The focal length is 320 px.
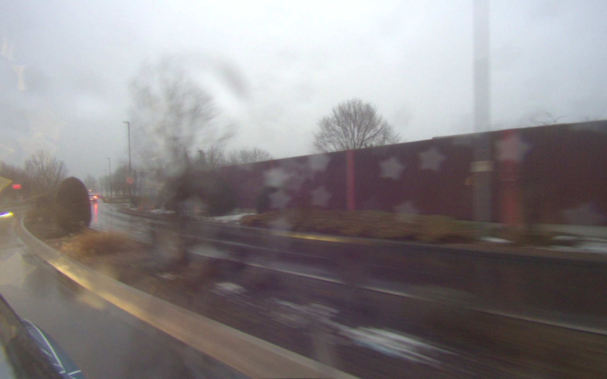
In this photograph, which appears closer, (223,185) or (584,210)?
(223,185)

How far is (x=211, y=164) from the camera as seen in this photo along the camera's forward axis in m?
5.40

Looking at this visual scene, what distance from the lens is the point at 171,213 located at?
5.50 m

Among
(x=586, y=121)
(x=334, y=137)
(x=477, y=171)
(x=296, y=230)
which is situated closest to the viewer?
(x=586, y=121)

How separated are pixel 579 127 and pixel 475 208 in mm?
3211

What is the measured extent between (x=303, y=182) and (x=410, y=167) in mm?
6013

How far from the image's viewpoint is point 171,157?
574 centimetres

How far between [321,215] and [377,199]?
273cm

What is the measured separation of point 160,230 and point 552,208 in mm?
9627

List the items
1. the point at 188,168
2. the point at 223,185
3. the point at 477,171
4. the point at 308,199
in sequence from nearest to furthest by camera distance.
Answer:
the point at 188,168
the point at 223,185
the point at 477,171
the point at 308,199

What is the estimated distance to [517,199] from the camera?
8.82 meters

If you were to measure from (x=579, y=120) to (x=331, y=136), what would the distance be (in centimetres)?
3861

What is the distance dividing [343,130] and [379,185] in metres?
31.2

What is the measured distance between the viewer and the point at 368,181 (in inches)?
506

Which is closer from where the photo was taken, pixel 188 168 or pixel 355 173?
pixel 188 168

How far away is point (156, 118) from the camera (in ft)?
17.5

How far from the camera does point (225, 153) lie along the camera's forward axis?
5.60m

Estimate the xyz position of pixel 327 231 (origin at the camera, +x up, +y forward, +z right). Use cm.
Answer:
(-137, 1041, 93)

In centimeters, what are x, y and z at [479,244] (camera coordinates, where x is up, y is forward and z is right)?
(-130, 752, 431)

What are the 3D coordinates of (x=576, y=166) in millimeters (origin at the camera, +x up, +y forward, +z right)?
(540, 8101, 7142)

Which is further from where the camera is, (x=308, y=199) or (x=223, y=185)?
(x=308, y=199)

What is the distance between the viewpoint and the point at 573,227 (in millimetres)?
8220

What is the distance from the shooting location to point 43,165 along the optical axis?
1654 centimetres
